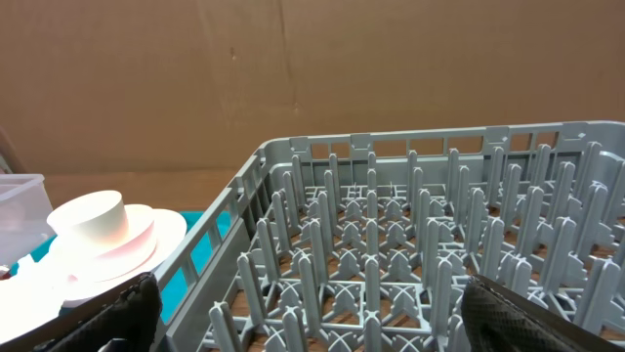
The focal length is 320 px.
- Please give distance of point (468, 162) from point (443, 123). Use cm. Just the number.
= 14.0
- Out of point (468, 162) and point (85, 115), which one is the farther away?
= point (85, 115)
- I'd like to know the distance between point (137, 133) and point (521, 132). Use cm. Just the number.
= 71.5
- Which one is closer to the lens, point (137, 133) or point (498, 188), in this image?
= point (498, 188)
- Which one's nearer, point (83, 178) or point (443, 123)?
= point (443, 123)
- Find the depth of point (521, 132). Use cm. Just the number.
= 40.0
